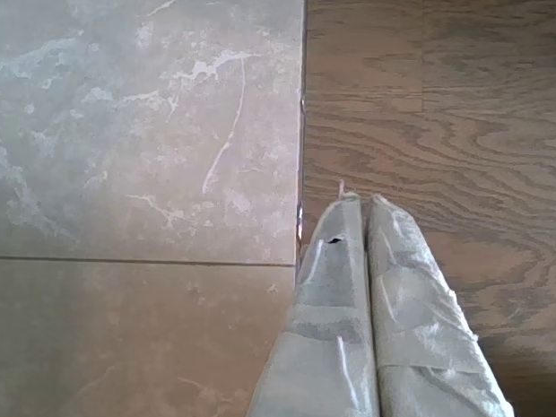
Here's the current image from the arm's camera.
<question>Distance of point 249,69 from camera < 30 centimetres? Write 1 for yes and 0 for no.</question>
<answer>0</answer>
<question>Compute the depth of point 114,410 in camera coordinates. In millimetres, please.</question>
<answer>Somewhere near 599 millimetres.</answer>
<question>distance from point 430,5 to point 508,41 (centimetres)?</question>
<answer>~9.5 centimetres</answer>
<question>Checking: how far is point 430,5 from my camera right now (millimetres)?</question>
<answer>Somewhere near 653 millimetres.</answer>
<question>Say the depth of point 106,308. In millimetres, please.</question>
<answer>Close to 619 millimetres.</answer>
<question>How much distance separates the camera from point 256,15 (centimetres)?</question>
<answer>Around 66.5 centimetres.</answer>
